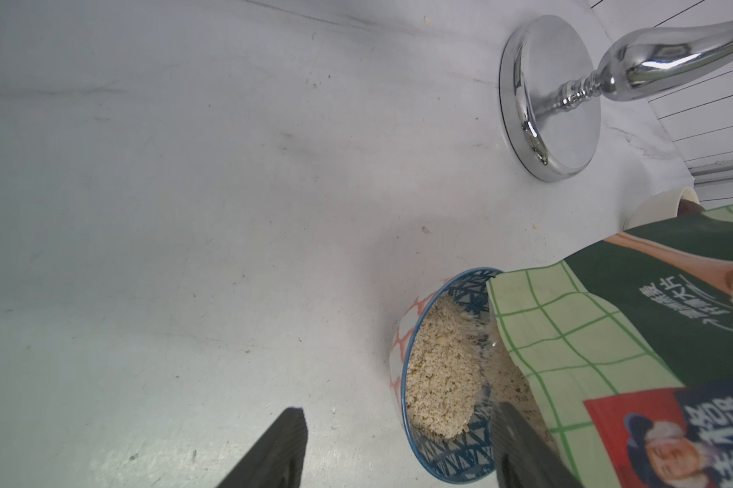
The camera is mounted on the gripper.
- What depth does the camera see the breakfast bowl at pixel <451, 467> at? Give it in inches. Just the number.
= 6.4
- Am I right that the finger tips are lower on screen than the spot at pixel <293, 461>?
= no
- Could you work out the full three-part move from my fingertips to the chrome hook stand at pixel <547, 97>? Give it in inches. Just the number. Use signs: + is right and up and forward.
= 6.1, 3.6, 9.5
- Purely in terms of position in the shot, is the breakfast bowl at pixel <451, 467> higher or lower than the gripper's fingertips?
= lower
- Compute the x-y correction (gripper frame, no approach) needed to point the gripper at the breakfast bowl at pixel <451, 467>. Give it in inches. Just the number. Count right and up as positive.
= 1.5, -3.4
